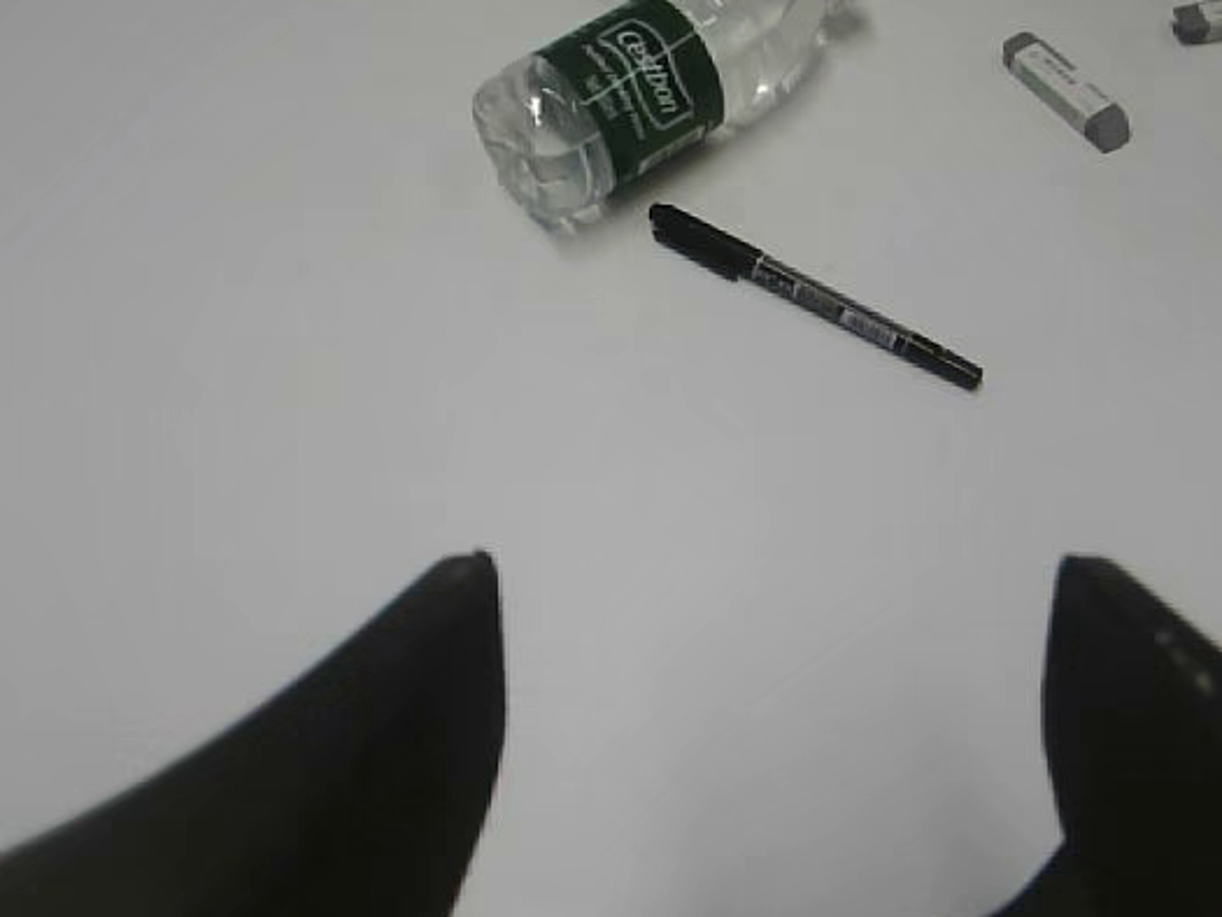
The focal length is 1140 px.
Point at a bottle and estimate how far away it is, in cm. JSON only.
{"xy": [715, 45], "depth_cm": 43.3}
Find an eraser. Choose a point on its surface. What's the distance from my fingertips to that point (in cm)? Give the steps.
Where the fingertips would meet: pixel (767, 632), depth ≈ 12.0 cm
Eraser: pixel (1032, 59), depth ≈ 47.8 cm
Ahead = object depth - fingertip depth = 47.8 - 12.0 = 35.8 cm
Right of the fingertips ≈ 11.7 cm
Down from the fingertips ≈ -14.5 cm
Distance = √(ahead² + right² + down²) = √(35.8² + 11.7² + (-14.5)²) = 40.4 cm
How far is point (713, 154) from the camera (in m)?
0.464
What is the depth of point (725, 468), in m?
0.386
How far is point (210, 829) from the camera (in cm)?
7.1
